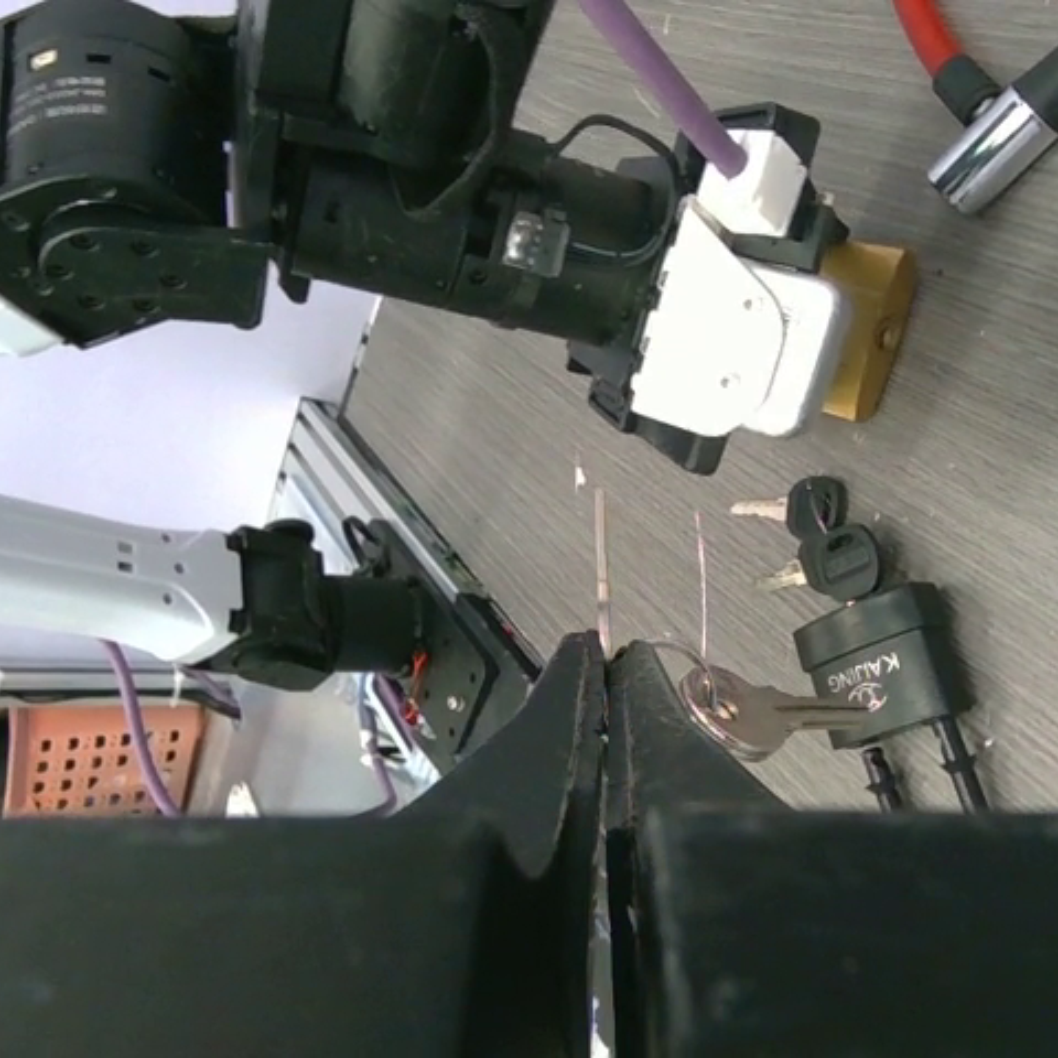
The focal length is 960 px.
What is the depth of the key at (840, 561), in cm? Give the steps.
Real size ≈ 2.9 cm
Edge pixels: (828, 531), (856, 600)
Size in pixels = sqrt((856 - 828)^2 + (600 - 531)^2) = 74 px
Distance = focal length * real size / size in pixels = 960 * 2.9 / 74 = 37.6 cm
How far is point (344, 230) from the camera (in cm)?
26.7
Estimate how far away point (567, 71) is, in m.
0.576
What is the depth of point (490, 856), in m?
0.040
